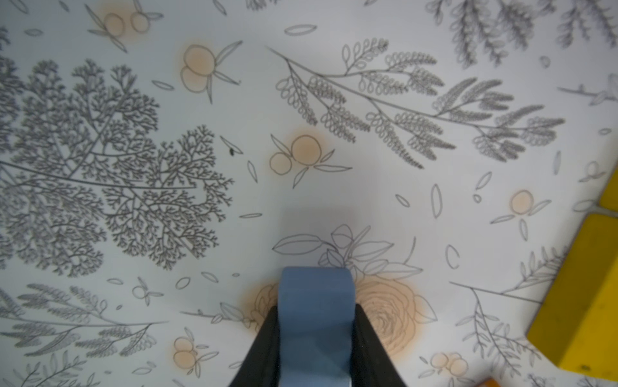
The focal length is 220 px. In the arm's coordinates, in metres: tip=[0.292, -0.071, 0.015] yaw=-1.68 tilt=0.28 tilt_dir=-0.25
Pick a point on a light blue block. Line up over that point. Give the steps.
Light blue block: at (316, 318)
Where the gripper would land: (312, 315)
Error right in the image: about 0.001 m
Error up in the image: about 0.010 m
Image right, in the arm's axes = (cos(yaw), sin(yaw)) = (cos(-1.68), sin(-1.68)) = (-0.109, -0.994)
Image up, in the arm's axes = (-sin(yaw), cos(yaw)) = (0.994, -0.109)
Move = error right * image right + error up * image up = 0.001 * (-0.109, -0.994) + 0.010 * (0.994, -0.109) = (0.010, -0.002) m
Target = tip + move = (0.292, -0.071) + (0.010, -0.002) = (0.302, -0.073) m
Distance to move = sqrt(0.010^2 + (-0.002)^2) = 0.010 m
Already lined up (within 0.02 m)? 0.010 < 0.02, so yes
